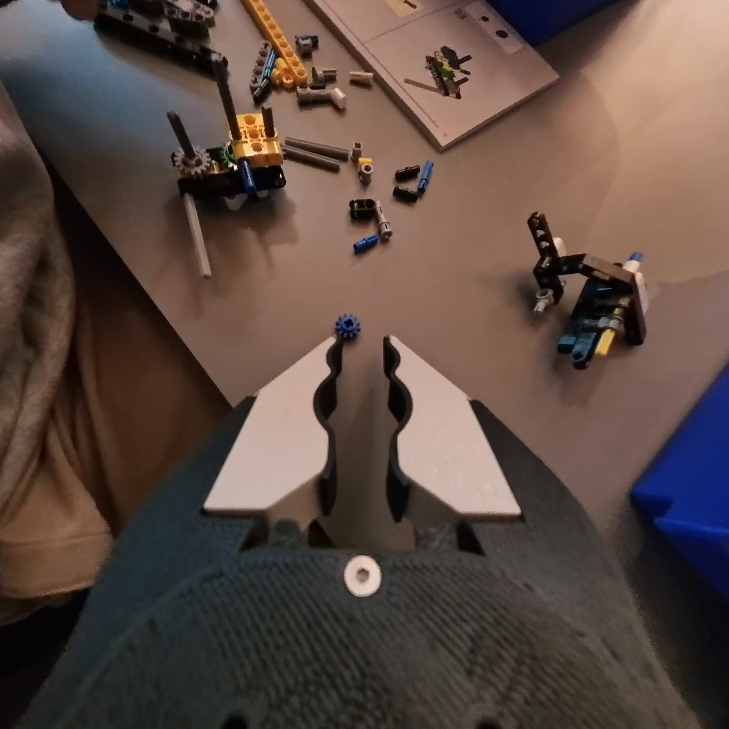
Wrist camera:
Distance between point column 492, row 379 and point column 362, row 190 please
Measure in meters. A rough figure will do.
Close to 0.14 meters.

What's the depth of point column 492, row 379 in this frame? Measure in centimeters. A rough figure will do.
The depth is 18 centimeters.

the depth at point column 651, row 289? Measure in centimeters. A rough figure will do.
About 21 centimeters from the camera.

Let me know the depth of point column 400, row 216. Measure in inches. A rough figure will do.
About 8 inches from the camera.

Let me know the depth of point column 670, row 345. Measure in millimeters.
198 millimeters from the camera.

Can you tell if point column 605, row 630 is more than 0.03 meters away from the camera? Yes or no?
yes

